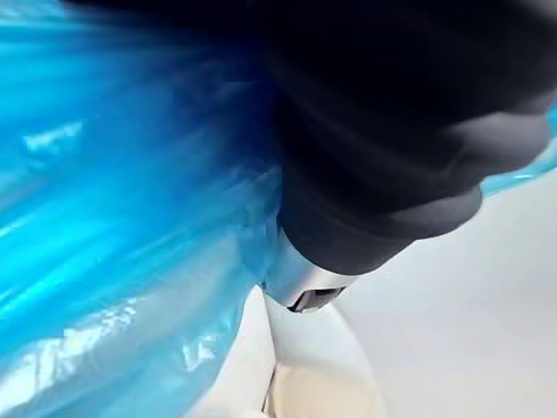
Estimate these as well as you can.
Is it more than 9 cm from the camera to the spot at x=531, y=134? (Y/N)
=> N.
depth of the spot at x=332, y=373
Report lengths in cm. Roughly is fine.
=> That's 91 cm.
Find the distance between the spot at x=10, y=184 and the camera. Report lengths in cm. Roughly is fine.
=> Looks like 9 cm.
What's the camera depth reading for the spot at x=496, y=120? Report lengths in cm. Roughly is fine.
=> 6 cm from the camera.
Quick one: depth of the spot at x=8, y=77? Report lengths in cm. Roughly is fine.
=> Somewhere near 9 cm.
Straight-line distance, the spot at x=8, y=77 to the spot at x=10, y=184? Report lengths in cm. Roughly is fine.
=> That's roughly 3 cm.
